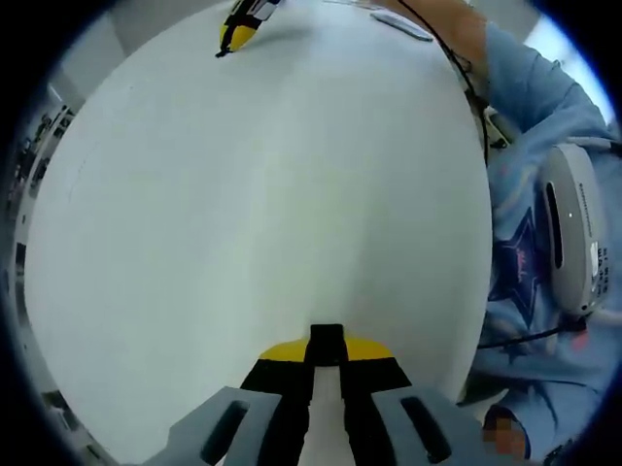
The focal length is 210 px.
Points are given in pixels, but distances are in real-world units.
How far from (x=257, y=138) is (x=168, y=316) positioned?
0.152 meters

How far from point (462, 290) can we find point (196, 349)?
198 mm

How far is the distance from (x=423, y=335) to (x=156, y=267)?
0.199 m

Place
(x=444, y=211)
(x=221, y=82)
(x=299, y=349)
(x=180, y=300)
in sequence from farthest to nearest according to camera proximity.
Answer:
1. (x=221, y=82)
2. (x=444, y=211)
3. (x=180, y=300)
4. (x=299, y=349)

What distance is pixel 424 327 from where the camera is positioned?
0.122m

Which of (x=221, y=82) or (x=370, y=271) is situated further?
(x=221, y=82)

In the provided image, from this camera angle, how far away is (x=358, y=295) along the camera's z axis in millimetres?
124

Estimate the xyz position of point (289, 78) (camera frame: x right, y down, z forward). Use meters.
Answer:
(-0.033, -0.176, 0.165)

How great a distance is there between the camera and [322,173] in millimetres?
140

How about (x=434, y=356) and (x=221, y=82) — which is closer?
(x=434, y=356)

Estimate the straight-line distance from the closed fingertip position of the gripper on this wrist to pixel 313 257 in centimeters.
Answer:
4.1

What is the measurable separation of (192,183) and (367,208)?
133 mm

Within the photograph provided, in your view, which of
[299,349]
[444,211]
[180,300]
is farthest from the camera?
[444,211]

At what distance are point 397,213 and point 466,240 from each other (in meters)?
0.068

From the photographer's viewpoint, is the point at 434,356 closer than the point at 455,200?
Yes

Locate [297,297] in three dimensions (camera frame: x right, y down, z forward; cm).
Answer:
(-1.3, 3.3, 12.2)

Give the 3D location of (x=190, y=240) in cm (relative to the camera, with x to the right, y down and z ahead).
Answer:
(-9.0, -0.2, 12.4)

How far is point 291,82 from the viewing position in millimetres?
164

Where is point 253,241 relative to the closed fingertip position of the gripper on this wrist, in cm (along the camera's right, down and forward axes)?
(-4.0, -5.2, 0.3)

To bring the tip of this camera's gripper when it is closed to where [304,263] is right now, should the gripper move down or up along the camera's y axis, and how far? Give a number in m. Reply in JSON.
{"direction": "up", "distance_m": 0.038}

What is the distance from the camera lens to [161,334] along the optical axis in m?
0.107

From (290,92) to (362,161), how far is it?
105mm

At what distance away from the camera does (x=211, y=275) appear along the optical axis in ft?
0.394

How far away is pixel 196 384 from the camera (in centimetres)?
10.1

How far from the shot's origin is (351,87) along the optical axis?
16.7 cm

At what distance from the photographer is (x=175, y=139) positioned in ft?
0.464

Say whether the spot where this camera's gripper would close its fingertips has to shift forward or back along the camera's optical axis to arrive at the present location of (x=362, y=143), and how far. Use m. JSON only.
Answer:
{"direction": "forward", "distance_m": 0.025}
